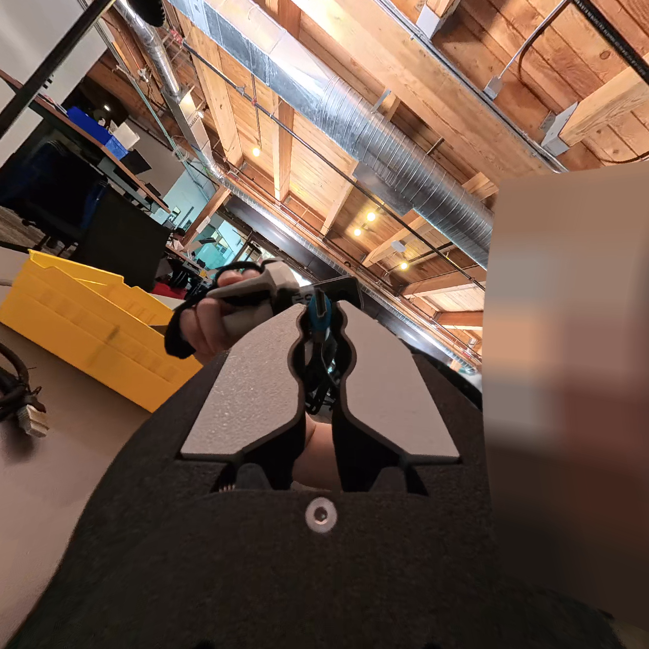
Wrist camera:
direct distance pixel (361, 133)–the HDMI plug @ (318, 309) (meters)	2.77
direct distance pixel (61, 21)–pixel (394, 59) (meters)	4.91
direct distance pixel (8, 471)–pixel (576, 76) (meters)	3.17
